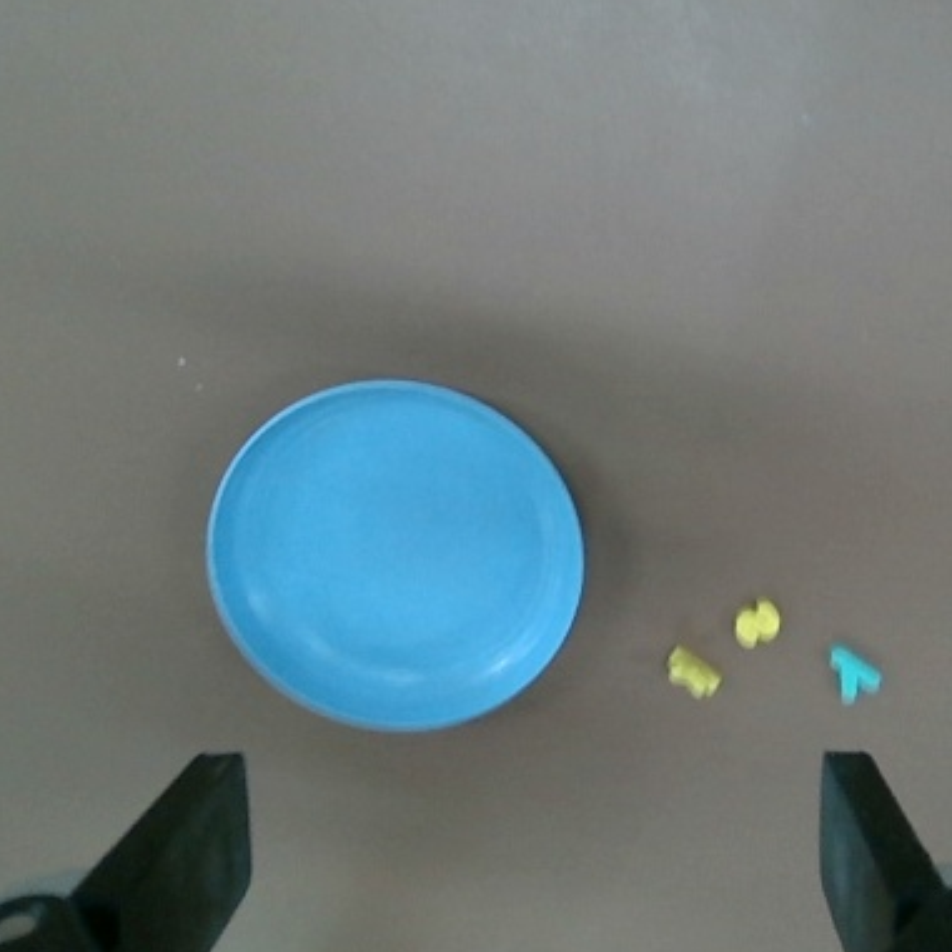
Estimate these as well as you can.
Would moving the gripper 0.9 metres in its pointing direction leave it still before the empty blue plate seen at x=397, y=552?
Nope
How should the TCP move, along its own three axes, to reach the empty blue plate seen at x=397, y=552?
Left by 0.101 metres, then down by 0.050 metres, then forward by 0.367 metres
